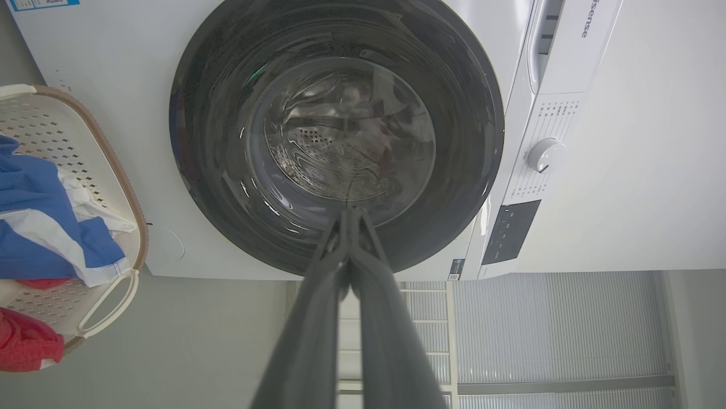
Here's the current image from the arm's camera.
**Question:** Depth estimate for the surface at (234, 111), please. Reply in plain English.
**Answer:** The z-distance from the camera to the surface at (234, 111) is 399 mm.

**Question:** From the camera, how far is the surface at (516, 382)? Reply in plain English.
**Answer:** Seen from the camera, the surface at (516, 382) lies at a depth of 1765 mm.

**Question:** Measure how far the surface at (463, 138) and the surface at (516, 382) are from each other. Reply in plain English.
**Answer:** The Euclidean distance from the surface at (463, 138) to the surface at (516, 382) measures 2075 mm.

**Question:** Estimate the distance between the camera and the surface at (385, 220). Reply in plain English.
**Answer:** The photo places the surface at (385, 220) at a depth of 518 mm.

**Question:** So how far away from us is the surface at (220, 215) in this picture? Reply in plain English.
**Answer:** The depth of the surface at (220, 215) is 471 mm.

